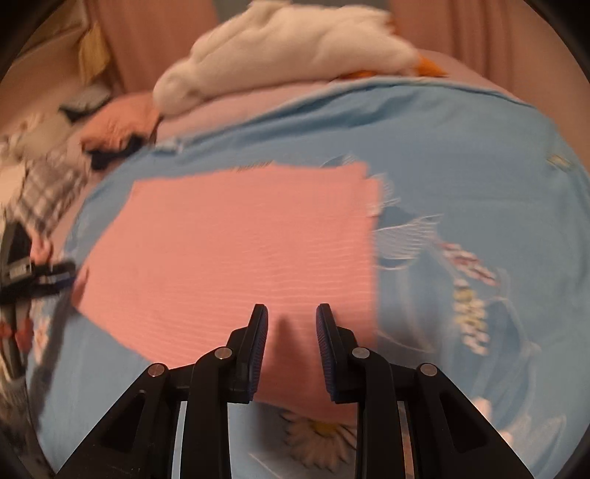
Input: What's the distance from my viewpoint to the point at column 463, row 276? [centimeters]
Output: Approx. 16.4cm
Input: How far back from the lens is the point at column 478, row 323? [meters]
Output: Approx. 0.135m
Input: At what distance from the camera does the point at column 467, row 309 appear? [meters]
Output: Approx. 0.146m
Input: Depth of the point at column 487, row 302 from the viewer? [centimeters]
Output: Approx. 14.2cm
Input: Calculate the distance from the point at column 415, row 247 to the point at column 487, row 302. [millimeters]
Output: Approx. 90mm
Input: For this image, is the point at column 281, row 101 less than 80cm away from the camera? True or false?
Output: True
